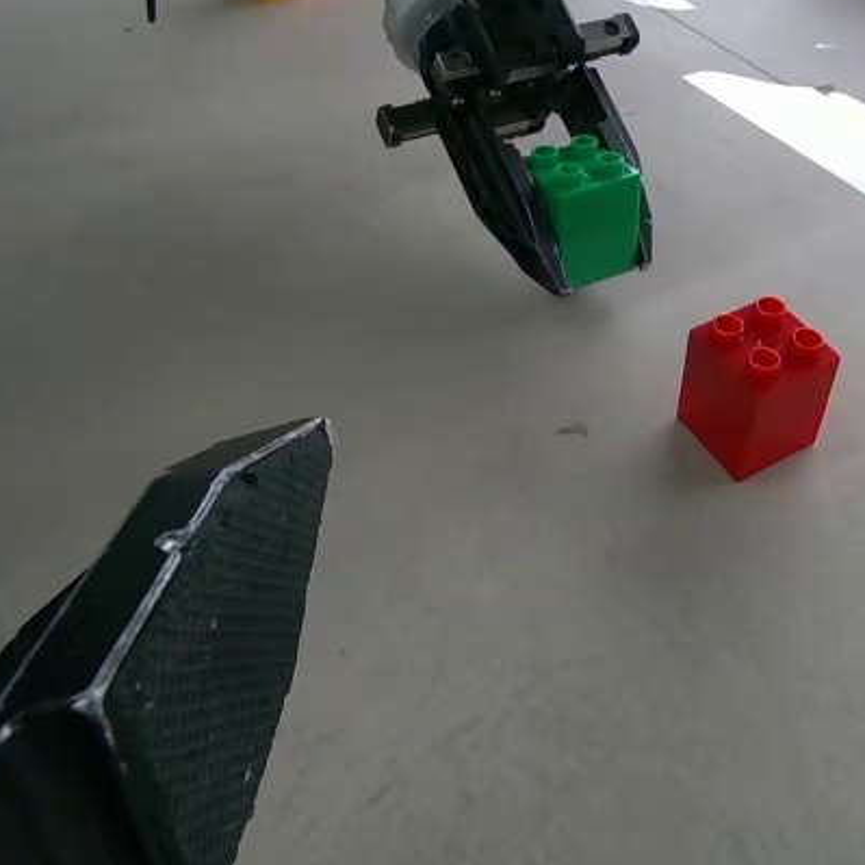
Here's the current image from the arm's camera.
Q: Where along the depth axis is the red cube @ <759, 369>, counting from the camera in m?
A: It's 0.21m away.
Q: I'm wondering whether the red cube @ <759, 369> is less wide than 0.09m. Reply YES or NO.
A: YES
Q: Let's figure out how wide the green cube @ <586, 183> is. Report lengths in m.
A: Maybe 0.03m.
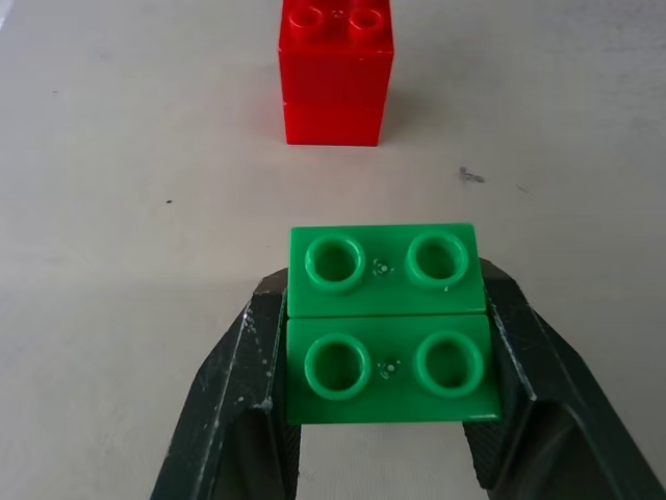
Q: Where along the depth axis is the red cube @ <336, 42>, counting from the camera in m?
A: It's 0.11m away.
